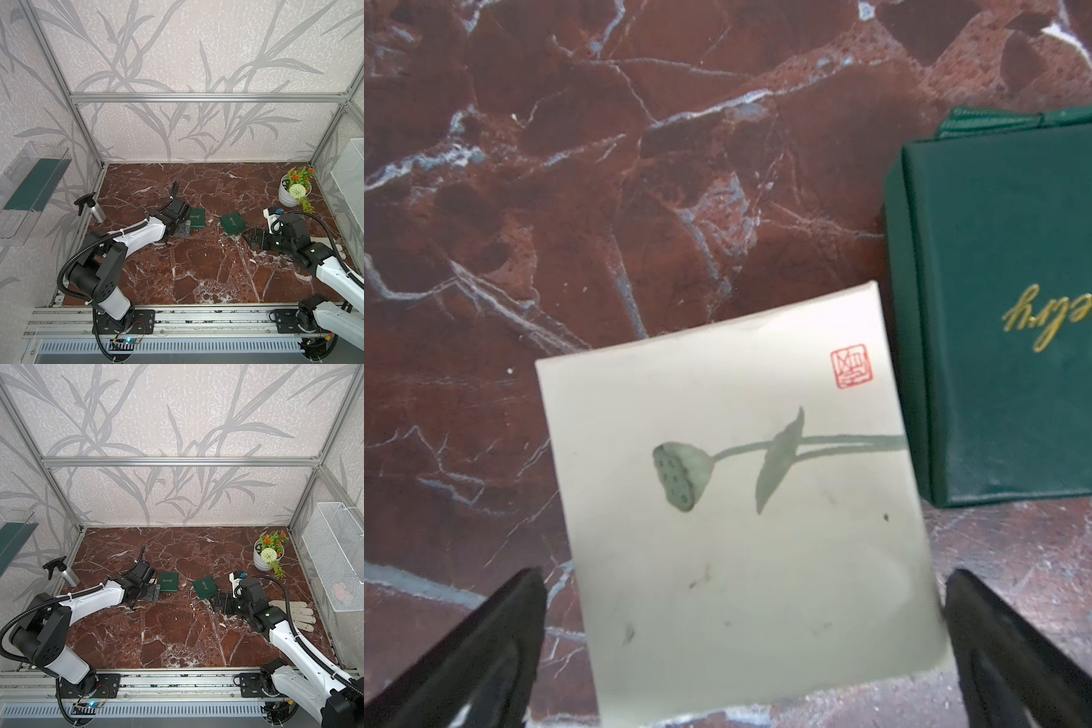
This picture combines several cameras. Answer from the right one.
<question>Say how far the closed pale box located at column 734, row 453 is from point column 643, row 101.
Options: 120 mm | 229 mm</question>
<answer>120 mm</answer>
<question>Where along the depth axis is the closed pale box located at column 734, row 453, counting from the camera?
Options: 155 mm | 249 mm | 60 mm | 96 mm</question>
<answer>96 mm</answer>
<question>How far is point column 538, row 544 to point column 926, row 578?
Options: 259 mm | 58 mm | 122 mm</question>
<answer>122 mm</answer>
<question>What's the depth of point column 680, row 517 in this frame?
Options: 347 mm | 97 mm | 183 mm</question>
<answer>97 mm</answer>
<question>Looking at this photo, what's the depth of point column 926, row 578?
Options: 58 mm | 145 mm | 37 mm | 92 mm</question>
<answer>92 mm</answer>
<question>closer one? point column 643, row 101 / point column 652, row 548
Options: point column 652, row 548 | point column 643, row 101</question>
<answer>point column 652, row 548</answer>
